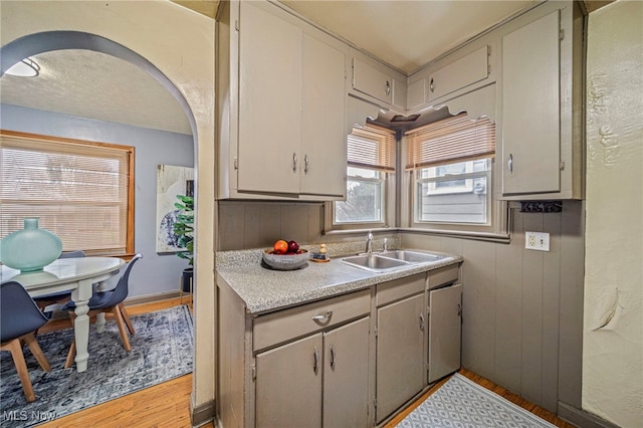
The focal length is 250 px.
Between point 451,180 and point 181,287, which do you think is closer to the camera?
point 451,180

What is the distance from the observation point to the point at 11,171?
109 inches

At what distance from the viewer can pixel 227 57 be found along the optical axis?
1339mm

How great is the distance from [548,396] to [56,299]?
160 inches

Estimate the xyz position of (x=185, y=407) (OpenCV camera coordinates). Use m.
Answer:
(-0.89, 1.26, 1.66)

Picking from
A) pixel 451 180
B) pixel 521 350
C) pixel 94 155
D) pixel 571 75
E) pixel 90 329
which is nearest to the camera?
pixel 571 75

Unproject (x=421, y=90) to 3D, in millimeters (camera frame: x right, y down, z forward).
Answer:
(815, -1004, 2076)

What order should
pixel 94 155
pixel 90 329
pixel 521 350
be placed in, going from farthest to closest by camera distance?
pixel 94 155, pixel 90 329, pixel 521 350

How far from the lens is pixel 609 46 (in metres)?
1.37

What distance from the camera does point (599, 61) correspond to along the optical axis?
1.39 metres

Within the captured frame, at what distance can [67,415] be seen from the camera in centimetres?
158

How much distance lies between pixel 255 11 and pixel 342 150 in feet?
2.89

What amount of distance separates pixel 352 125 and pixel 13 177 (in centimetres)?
373

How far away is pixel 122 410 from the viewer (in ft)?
5.34

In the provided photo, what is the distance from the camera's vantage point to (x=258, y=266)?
1.60m

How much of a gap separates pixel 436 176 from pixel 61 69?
3.34 meters

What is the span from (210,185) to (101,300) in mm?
1844

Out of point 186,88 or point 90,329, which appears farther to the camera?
point 90,329

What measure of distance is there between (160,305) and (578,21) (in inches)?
184

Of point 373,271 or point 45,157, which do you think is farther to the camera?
point 45,157

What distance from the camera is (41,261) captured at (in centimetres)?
199

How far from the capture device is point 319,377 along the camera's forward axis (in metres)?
1.18

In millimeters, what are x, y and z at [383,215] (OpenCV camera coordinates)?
(599, 15, 2469)
